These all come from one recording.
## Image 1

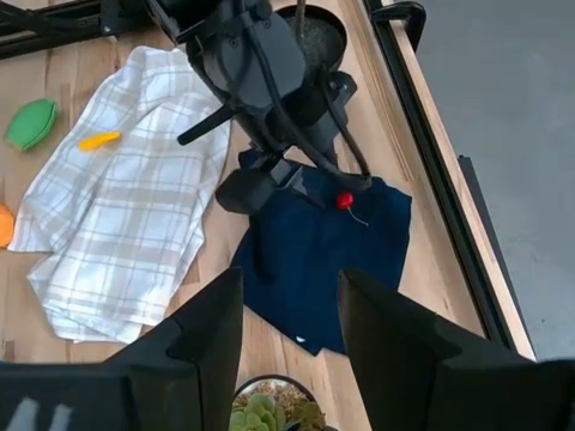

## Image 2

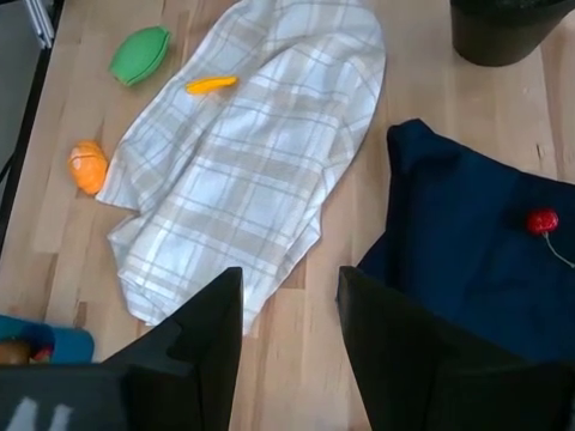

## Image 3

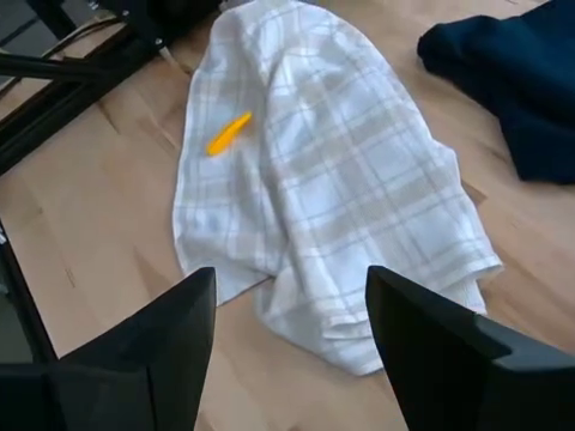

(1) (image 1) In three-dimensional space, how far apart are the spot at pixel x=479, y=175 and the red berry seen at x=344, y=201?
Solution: 110.6 cm
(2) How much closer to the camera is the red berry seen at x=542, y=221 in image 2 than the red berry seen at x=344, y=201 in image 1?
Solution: 16.6 cm
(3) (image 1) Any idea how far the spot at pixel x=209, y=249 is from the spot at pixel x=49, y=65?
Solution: 43.8 cm
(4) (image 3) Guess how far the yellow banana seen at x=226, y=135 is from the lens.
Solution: 42.8 cm
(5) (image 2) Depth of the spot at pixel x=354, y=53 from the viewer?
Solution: 41.7 cm
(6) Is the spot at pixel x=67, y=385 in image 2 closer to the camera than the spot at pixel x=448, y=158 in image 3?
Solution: Yes
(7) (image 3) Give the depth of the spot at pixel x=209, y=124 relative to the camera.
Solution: 45.8 cm
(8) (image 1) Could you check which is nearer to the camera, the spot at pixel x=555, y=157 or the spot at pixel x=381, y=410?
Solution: The spot at pixel x=381, y=410
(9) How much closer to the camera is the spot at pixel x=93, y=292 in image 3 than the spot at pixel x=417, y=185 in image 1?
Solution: 12.9 cm
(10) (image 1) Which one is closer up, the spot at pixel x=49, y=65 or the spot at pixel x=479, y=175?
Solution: The spot at pixel x=49, y=65
